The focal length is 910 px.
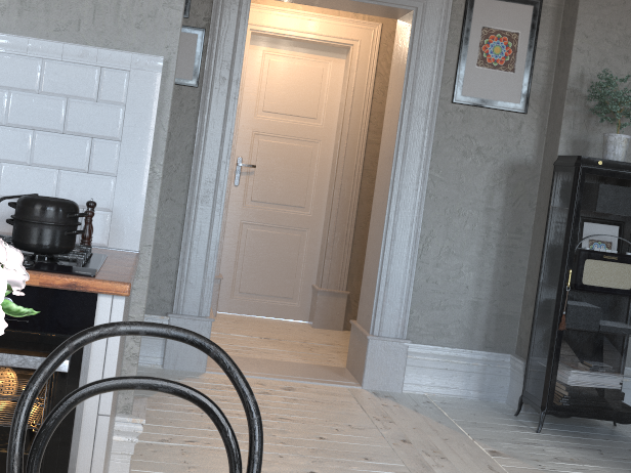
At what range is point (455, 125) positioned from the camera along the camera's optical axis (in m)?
5.26

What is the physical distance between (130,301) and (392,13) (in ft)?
9.74

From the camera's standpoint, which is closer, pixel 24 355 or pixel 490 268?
pixel 24 355

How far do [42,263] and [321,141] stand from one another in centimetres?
492

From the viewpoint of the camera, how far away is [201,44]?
16.3ft

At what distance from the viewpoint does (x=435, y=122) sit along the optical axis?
5.24m

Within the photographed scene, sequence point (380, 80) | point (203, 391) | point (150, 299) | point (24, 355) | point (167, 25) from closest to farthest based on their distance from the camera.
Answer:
point (24, 355)
point (167, 25)
point (203, 391)
point (150, 299)
point (380, 80)

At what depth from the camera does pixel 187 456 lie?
12.1ft

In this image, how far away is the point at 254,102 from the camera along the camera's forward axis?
702cm

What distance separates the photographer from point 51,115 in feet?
9.70

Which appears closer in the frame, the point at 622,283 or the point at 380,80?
the point at 622,283

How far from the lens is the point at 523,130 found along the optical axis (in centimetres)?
533

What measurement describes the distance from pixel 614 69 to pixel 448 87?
0.93 m

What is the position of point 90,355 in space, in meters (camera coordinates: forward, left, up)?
(2.35, 0.58, -0.31)

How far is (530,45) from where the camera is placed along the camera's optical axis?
5281 mm

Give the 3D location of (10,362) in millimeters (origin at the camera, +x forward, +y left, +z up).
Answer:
(2281, 769, -319)

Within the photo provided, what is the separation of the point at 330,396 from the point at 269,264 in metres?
2.32

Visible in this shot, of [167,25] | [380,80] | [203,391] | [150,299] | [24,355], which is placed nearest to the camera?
[24,355]

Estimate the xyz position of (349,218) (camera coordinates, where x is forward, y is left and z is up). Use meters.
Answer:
(7.05, -0.26, 0.14)

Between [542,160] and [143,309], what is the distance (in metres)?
3.04

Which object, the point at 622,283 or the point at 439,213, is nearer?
the point at 622,283

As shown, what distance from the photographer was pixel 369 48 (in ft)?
22.8

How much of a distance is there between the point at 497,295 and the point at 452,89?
4.05 ft
